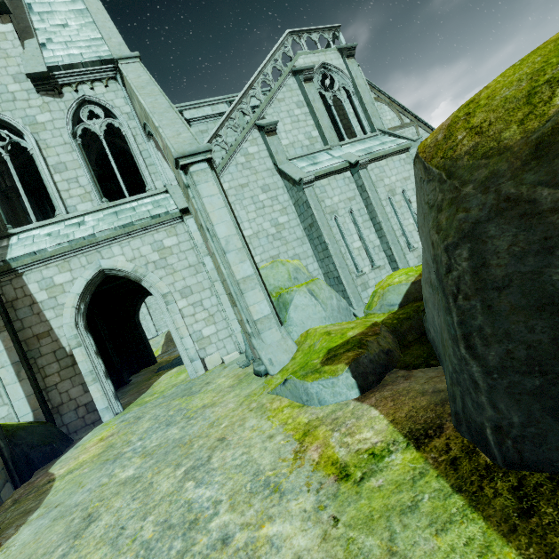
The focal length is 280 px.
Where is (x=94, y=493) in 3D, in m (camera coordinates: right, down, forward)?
(-3.06, 3.54, 4.71)

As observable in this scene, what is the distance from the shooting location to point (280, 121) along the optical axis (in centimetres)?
1427

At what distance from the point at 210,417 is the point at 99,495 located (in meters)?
2.05

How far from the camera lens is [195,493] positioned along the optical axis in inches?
141

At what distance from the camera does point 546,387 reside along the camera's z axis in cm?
205

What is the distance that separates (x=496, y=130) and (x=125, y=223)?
10617mm

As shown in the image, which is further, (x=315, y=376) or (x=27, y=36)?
(x=27, y=36)

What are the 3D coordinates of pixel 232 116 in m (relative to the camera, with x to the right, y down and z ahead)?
(-2.24, -7.72, 13.43)

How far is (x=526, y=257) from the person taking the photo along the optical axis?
2039mm

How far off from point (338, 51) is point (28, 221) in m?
17.8

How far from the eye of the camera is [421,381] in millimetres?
3941

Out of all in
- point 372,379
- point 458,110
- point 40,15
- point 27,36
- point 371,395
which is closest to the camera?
point 458,110

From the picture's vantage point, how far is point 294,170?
13087 mm

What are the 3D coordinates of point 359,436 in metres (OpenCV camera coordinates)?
(0.93, 1.83, 3.33)

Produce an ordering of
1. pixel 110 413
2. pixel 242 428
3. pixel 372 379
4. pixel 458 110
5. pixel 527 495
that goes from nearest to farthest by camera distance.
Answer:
pixel 527 495
pixel 458 110
pixel 372 379
pixel 242 428
pixel 110 413

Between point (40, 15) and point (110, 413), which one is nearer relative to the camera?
point (110, 413)

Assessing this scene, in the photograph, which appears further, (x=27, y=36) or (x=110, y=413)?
(x=27, y=36)

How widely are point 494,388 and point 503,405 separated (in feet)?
0.43

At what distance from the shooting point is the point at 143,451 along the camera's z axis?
5.55 metres

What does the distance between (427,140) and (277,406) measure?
453cm

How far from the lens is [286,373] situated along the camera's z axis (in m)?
6.25

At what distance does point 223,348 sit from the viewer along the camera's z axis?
1078 cm

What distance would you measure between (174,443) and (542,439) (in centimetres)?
538
